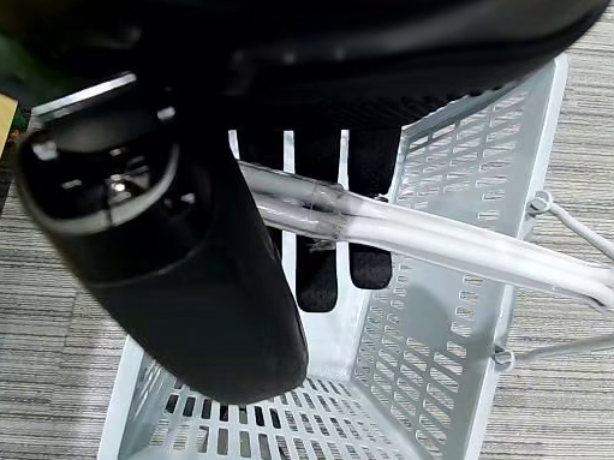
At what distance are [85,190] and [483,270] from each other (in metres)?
0.110

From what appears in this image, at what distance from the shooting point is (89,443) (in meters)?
0.532

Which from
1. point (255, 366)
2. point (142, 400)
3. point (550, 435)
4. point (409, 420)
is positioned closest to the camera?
point (255, 366)

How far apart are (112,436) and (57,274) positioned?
0.524 m

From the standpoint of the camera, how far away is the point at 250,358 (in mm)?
80

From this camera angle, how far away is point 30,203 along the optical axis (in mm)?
52

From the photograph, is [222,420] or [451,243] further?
[222,420]

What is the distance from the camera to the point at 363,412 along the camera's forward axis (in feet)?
1.157

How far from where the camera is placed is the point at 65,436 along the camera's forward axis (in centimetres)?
53.4

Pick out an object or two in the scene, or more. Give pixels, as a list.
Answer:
- grey plastic basket (457, 339)

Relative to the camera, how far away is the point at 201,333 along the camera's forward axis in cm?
6.9

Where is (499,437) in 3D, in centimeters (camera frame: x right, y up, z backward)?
(31.0, -33.6, -58.9)

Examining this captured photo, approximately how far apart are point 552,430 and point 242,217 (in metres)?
0.748

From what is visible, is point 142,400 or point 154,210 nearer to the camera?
point 154,210

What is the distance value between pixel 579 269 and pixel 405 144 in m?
0.339

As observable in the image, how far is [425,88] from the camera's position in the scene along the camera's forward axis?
5.8 cm

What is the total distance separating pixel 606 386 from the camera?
625 mm

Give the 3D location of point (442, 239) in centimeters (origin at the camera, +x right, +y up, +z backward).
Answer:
(4.0, -0.3, -10.8)
